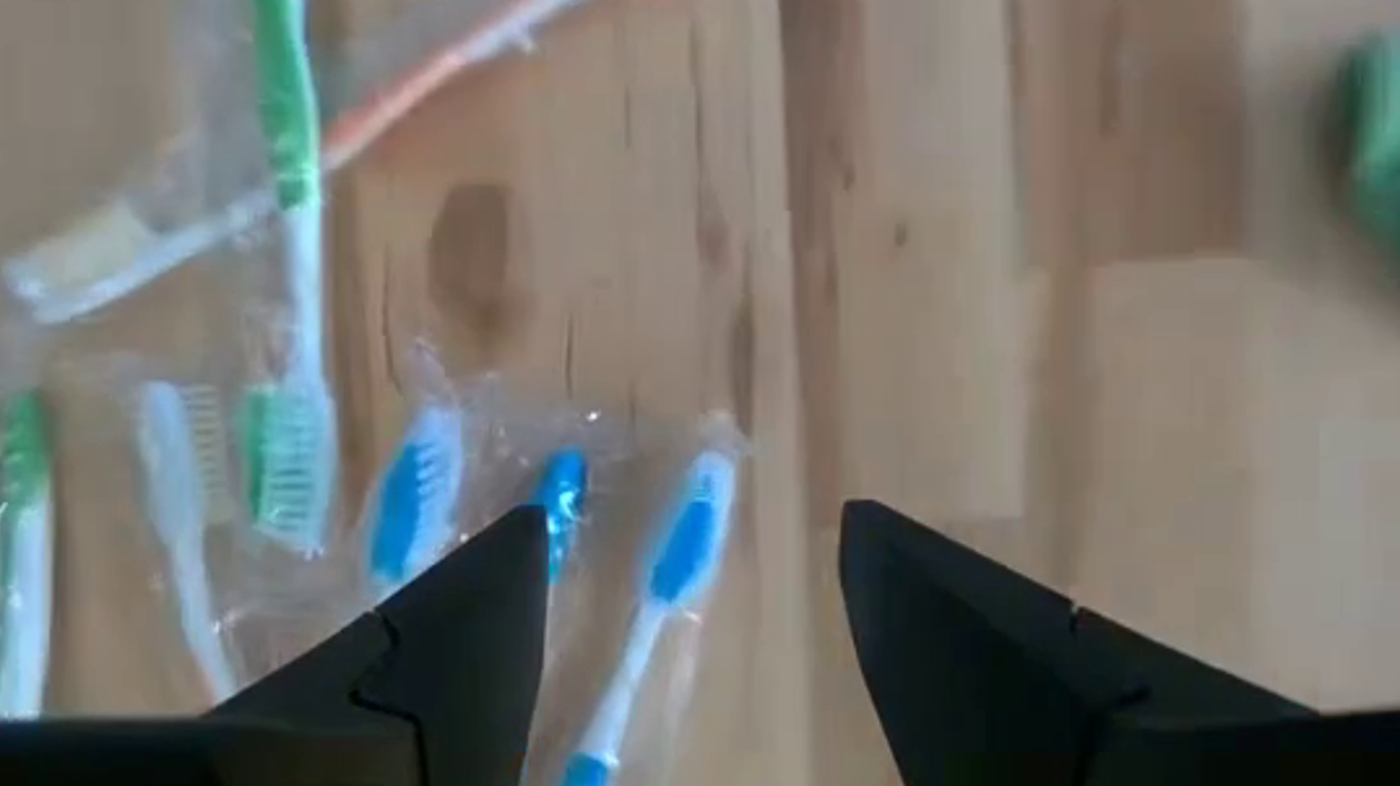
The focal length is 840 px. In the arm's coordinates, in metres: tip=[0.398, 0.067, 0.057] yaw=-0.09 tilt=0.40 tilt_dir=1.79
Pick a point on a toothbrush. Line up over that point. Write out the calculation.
Toothbrush: at (690, 545)
Going straight down, the gripper lands at: (719, 485)
Gap right in the image ≈ -0.006 m
Gap up in the image ≈ -0.013 m
Image right, in the arm's axes = (cos(yaw), sin(yaw)) = (cos(-0.09), sin(-0.09)) = (0.996, -0.090)
Image up, in the arm's axes = (-sin(yaw), cos(yaw)) = (0.090, 0.996)
Move = gap right × image right + gap up × image up = -0.006 × (0.996, -0.090) + (-0.013) × (0.090, 0.996) = (-0.007, -0.012) m
Goal = tip + move = (0.398, 0.067) + (-0.007, -0.012) = (0.391, 0.055) m
Distance to move = √((-0.007)² + (-0.012)²) = 0.014 m
Lined up before moving (within 0.02 m)? 0.014 < 0.02, so yes
